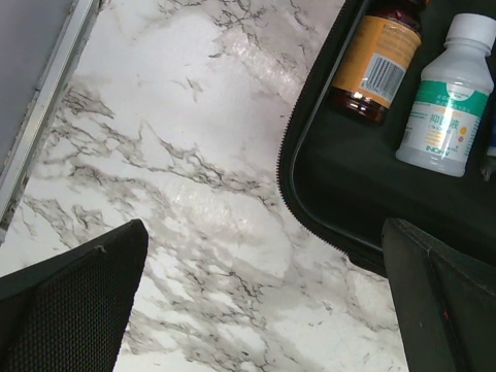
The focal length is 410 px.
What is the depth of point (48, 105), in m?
0.313
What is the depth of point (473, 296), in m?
0.082
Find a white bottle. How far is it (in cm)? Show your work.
Pixel: (456, 89)
Edge pixels: (429, 169), (478, 15)
Size in pixels = √((478 − 429)² + (169 − 15)²) = 162 px
Actual size ≈ 10.1 cm
Distance = focal length × actual size / size in pixels = 410 × 10.1 / 162 = 25.6 cm
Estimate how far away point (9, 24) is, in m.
0.276
